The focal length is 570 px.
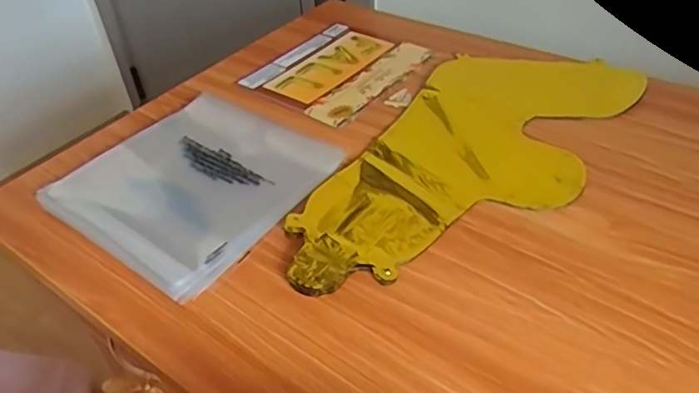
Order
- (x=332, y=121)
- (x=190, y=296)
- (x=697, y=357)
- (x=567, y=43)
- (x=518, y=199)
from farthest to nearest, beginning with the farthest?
1. (x=567, y=43)
2. (x=332, y=121)
3. (x=518, y=199)
4. (x=190, y=296)
5. (x=697, y=357)

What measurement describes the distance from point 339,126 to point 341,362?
0.275 m

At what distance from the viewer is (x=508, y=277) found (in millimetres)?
433

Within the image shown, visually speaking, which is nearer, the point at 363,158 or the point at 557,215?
the point at 557,215

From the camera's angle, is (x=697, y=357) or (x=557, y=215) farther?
(x=557, y=215)

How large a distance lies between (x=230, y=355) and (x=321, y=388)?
0.229 ft

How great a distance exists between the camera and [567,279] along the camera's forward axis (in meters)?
0.428

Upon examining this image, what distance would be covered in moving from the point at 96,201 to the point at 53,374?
768 millimetres

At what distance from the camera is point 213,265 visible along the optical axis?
45.8cm

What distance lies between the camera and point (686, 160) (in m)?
0.520

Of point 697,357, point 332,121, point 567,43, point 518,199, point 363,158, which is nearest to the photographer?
point 697,357

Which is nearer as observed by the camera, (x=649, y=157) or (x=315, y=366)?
(x=315, y=366)

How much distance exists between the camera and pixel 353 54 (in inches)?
27.90

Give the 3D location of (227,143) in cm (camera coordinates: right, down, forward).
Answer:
(-12.2, -5.3, 57.6)

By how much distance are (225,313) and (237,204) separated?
0.381ft

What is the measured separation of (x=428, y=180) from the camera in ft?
1.713

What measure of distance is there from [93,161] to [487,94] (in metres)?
0.409

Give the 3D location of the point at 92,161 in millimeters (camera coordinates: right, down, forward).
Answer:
(-254, -35, 567)

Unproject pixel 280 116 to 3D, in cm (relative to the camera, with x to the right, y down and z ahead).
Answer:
(-7.4, -8.5, 60.9)

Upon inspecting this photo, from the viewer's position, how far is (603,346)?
15.09 inches

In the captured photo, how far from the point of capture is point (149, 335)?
42.3 centimetres

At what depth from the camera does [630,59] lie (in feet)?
3.816

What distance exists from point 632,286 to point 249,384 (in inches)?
11.17
